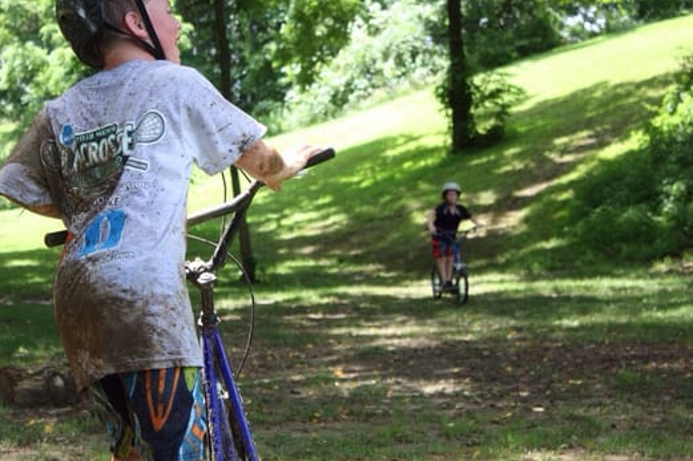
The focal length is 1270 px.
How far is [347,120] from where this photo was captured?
48.3 m

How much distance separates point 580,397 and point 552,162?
19.0m

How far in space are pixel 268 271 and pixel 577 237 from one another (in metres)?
5.70

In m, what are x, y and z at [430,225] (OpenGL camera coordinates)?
(1.18, 0.07, -17.91)

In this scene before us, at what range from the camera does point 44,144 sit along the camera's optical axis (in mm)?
3482

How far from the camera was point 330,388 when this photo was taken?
10651 mm

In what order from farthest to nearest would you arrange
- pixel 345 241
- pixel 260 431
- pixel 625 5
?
pixel 625 5, pixel 345 241, pixel 260 431

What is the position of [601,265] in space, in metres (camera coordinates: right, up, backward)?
(4.26, -0.58, -21.24)

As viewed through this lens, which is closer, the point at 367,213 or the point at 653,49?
the point at 367,213

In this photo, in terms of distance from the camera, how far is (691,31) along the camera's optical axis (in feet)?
131

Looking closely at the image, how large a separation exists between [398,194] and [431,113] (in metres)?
11.2

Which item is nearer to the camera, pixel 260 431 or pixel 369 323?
pixel 260 431

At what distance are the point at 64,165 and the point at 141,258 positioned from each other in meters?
0.40

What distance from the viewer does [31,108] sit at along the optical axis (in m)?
62.3

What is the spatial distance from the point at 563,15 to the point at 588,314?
44.2 m

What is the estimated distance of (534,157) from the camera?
1158 inches

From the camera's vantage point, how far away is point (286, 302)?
1829 cm

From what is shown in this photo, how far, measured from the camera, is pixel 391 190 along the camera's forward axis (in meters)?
31.8

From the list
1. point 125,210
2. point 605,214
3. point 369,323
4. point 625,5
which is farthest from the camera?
point 625,5

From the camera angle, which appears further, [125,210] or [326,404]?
[326,404]

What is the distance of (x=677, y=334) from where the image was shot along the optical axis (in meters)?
13.1

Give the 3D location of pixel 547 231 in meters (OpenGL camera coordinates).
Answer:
(3.77, -0.02, -23.90)

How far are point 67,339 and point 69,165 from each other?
467mm
